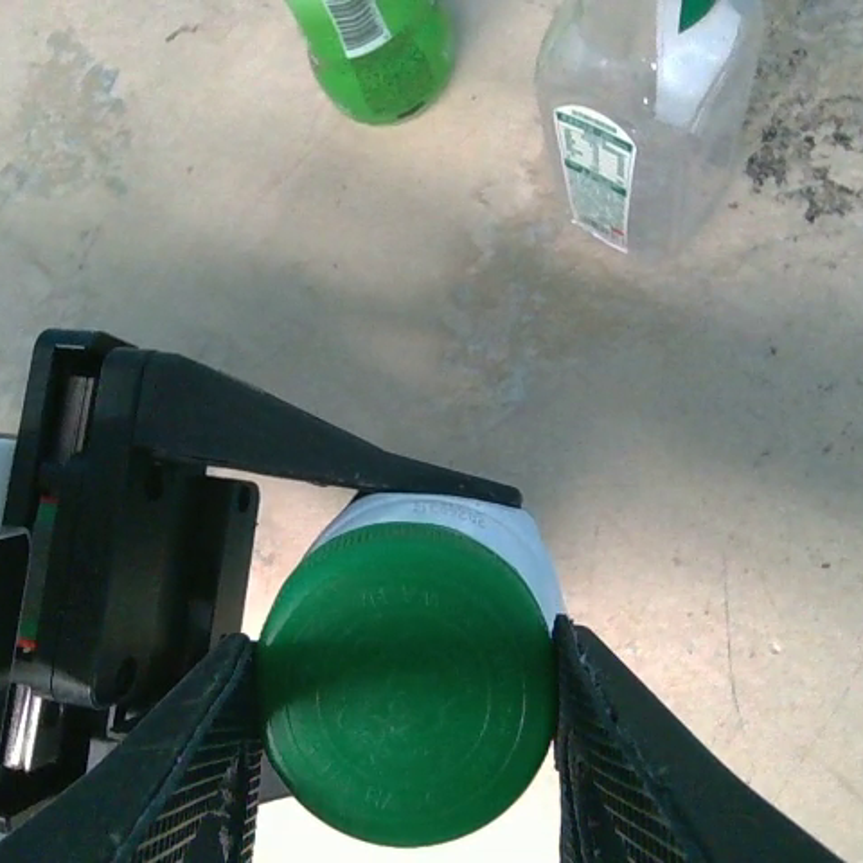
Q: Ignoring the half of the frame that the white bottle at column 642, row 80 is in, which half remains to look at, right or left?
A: Left.
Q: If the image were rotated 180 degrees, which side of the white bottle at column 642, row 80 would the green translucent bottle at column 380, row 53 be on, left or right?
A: Right.
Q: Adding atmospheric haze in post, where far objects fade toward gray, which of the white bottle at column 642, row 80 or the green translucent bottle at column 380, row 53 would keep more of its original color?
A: The white bottle.
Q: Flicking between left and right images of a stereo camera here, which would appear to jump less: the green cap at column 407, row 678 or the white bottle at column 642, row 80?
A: The white bottle.
